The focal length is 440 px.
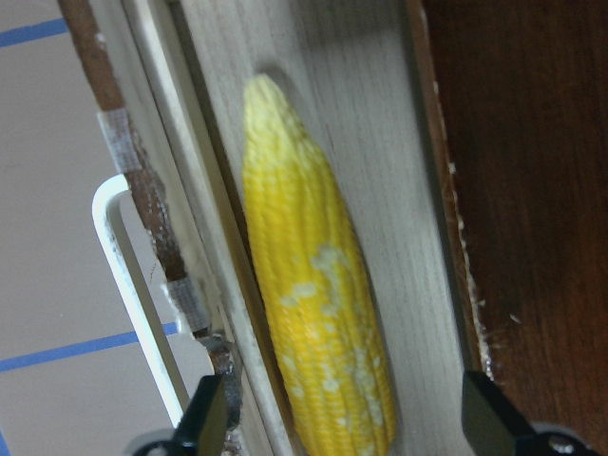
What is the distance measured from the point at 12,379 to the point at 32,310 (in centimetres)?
6.7

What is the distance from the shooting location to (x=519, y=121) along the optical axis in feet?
0.432

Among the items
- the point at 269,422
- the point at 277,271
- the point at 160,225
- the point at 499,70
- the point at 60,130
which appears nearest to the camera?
the point at 499,70

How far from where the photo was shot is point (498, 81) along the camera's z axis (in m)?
0.129

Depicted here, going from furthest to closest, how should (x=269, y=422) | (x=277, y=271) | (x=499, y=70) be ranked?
(x=269, y=422) → (x=277, y=271) → (x=499, y=70)

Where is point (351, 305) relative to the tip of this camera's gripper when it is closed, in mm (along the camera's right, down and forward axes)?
(7, -25, 28)

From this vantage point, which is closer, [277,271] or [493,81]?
[493,81]

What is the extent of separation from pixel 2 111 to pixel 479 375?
358mm

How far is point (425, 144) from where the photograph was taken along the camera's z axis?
0.622 feet

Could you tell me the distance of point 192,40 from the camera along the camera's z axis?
19.1 cm

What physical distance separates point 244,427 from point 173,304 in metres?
0.073

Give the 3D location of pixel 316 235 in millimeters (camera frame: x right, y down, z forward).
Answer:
(4, 2, 180)

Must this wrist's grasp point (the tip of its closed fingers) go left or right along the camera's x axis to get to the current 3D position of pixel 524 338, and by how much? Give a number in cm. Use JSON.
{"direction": "right", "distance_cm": 6.1}

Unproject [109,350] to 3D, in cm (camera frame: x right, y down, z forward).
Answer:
(-16.4, 10.0, 36.7)

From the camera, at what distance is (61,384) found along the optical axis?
372 millimetres

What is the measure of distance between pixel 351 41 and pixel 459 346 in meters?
0.139

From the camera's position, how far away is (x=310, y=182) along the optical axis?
179 millimetres

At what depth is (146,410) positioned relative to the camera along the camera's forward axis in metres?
0.382

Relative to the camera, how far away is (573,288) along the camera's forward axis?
0.145 m

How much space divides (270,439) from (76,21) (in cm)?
18.8

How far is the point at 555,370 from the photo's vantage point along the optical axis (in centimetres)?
15.1

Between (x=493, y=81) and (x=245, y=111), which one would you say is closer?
(x=493, y=81)

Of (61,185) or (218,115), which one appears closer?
(218,115)

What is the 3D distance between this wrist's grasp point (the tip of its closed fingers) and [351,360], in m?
0.032

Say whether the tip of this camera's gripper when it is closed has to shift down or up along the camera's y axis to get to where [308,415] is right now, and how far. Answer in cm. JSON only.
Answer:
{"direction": "down", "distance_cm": 2.6}

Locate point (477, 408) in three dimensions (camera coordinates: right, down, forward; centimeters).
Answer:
(5.2, 5.5, 13.4)

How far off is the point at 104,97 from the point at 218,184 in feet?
0.200
